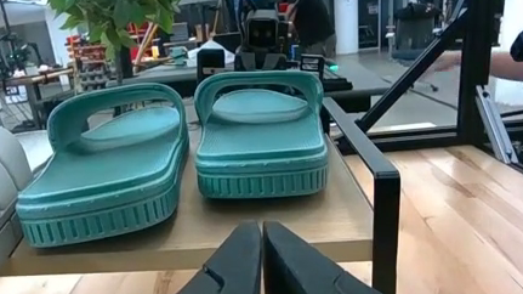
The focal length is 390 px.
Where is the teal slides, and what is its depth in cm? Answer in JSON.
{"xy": [260, 128], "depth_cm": 29.2}
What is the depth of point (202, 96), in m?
0.338
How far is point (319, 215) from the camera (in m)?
0.224
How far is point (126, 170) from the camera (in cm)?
22.9
